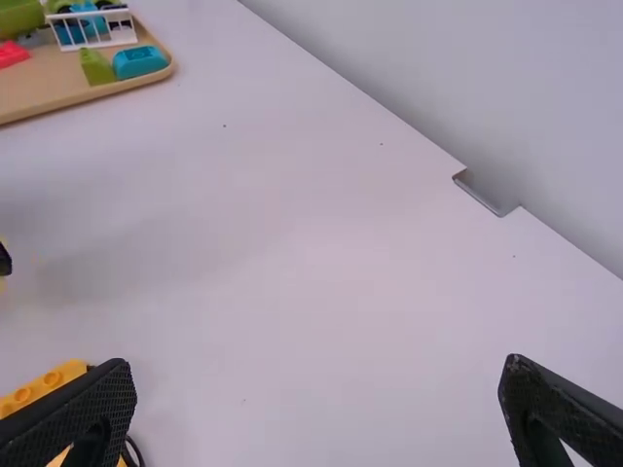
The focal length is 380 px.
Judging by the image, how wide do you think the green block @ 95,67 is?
Something like 2.9 centimetres.
